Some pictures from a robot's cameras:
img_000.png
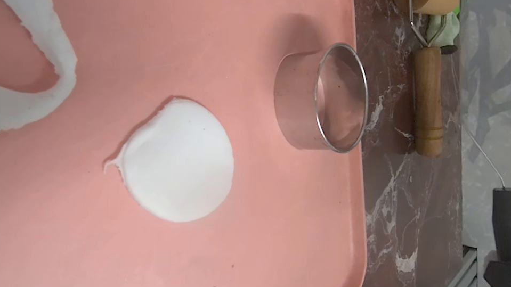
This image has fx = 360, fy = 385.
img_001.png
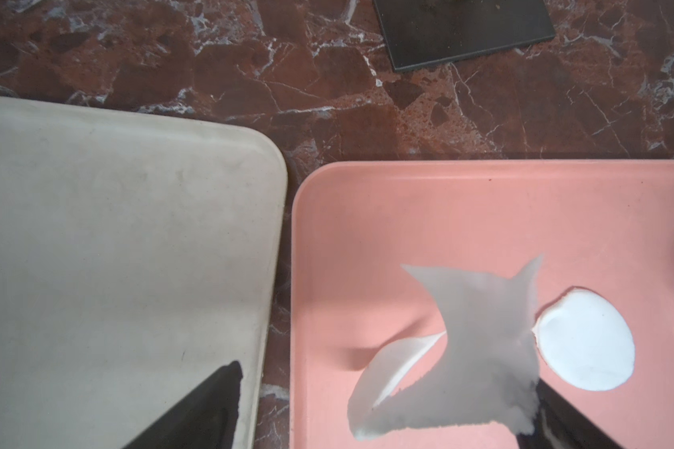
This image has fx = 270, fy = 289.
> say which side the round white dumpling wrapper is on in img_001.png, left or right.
right
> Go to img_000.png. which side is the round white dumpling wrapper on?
left
